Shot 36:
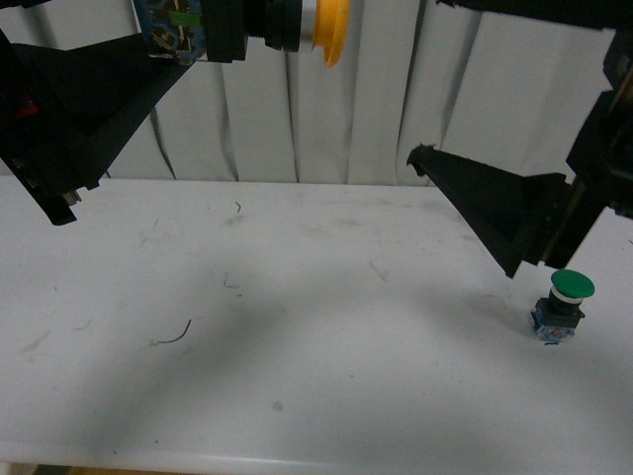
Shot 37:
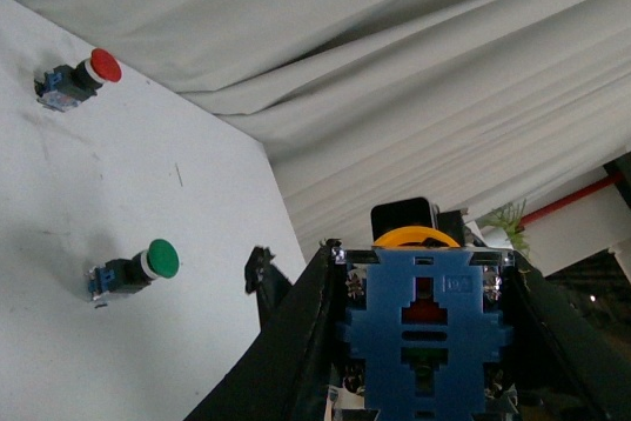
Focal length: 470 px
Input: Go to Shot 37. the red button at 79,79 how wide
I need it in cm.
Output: About 3.7 centimeters
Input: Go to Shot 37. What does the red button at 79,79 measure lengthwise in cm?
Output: About 8.4 centimeters
